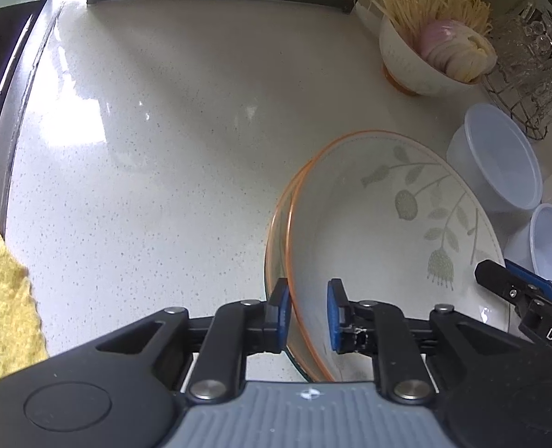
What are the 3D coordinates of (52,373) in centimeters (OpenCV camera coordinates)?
(-4.9, 3.3, 5.9)

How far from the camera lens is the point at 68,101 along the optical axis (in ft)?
0.712

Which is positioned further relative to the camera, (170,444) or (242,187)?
(242,187)

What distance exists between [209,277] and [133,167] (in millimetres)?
89

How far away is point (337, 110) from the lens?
0.284 m

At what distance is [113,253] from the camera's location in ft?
0.645

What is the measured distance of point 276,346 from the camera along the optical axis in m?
0.099

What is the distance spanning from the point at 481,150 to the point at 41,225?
406 millimetres

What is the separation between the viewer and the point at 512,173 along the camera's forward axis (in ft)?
1.023

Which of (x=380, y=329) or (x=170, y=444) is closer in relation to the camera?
(x=170, y=444)

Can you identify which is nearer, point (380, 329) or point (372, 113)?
point (380, 329)

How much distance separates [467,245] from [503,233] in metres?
0.125

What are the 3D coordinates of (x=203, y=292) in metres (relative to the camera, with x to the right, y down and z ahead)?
(-0.045, 0.042, 0.206)

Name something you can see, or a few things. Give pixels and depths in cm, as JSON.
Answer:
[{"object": "desk", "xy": [151, 148], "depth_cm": 22.5}, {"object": "leaf-patterned plate", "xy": [385, 222], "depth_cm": 21.6}]

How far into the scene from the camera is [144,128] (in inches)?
8.96

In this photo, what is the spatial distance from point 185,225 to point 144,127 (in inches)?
3.10

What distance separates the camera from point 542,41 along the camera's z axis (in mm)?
280

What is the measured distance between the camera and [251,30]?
0.286 meters
